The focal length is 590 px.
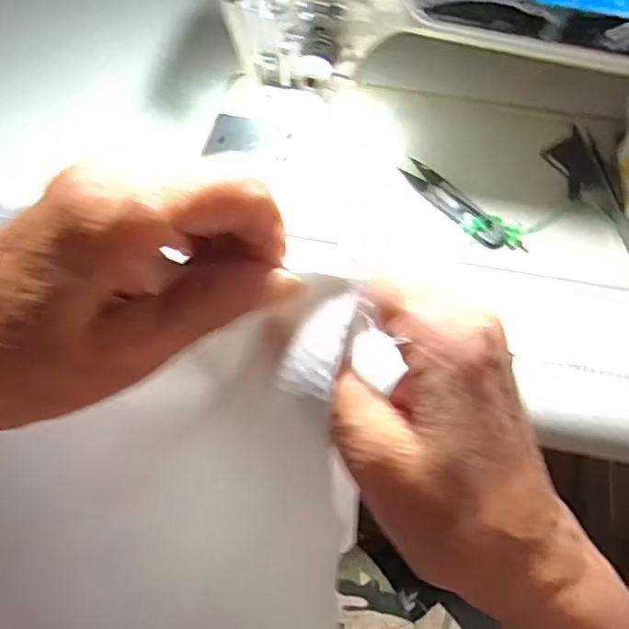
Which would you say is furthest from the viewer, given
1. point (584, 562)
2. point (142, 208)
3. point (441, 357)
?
point (584, 562)

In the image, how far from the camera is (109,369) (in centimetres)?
16.5

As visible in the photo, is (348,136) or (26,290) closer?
(26,290)

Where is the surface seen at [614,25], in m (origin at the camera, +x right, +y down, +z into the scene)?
(0.149, -0.143, 0.291)

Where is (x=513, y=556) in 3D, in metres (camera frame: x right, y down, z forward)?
(0.060, 0.072, 0.176)

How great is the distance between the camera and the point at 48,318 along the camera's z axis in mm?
152

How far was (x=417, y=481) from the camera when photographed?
173 millimetres

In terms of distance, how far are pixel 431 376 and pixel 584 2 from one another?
9.09 inches

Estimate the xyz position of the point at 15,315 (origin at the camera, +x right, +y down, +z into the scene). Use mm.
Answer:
(-77, 0, 151)

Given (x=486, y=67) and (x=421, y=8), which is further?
(x=486, y=67)

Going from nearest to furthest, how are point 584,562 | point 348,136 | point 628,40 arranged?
point 584,562 → point 628,40 → point 348,136

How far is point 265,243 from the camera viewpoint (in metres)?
0.178

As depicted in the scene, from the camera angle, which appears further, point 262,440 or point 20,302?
point 262,440

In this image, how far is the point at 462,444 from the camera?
0.172 meters

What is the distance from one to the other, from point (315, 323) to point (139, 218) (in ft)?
0.208

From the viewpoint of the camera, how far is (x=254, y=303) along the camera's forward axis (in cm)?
18.7

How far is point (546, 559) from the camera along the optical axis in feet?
0.598

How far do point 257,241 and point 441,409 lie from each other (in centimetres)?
7.4

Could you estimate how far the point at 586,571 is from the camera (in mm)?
192

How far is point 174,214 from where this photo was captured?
0.511ft

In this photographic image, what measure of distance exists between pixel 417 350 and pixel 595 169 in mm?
347

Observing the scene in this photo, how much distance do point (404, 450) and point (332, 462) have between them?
2.5 centimetres

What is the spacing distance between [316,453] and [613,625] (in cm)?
11.1
